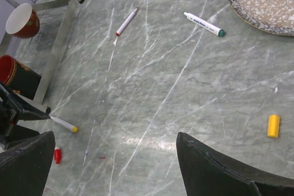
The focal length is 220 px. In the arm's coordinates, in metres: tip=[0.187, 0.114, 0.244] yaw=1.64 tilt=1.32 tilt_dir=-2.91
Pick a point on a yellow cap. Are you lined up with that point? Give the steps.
Yellow cap: at (273, 125)
Going straight down, the gripper lands at: (205, 173)
Error right in the picture ≈ 0.102 m
Error up in the picture ≈ 0.057 m
Picture right, in the arm's axes = (cos(yaw), sin(yaw)) = (cos(1.64), sin(1.64)) = (-0.069, 0.998)
Picture up, in the arm's axes = (-sin(yaw), cos(yaw)) = (-0.998, -0.069)
Move = error right × picture right + error up × picture up = 0.102 × (-0.069, 0.998) + 0.057 × (-0.998, -0.069) = (-0.064, 0.098) m
New position = tip + move = (0.187, 0.114) + (-0.064, 0.098) = (0.123, 0.212) m
Distance to move = √((-0.064)² + 0.098²) = 0.117 m
Lined up (within 0.02 m)? 0.117 ≥ 0.02, so no
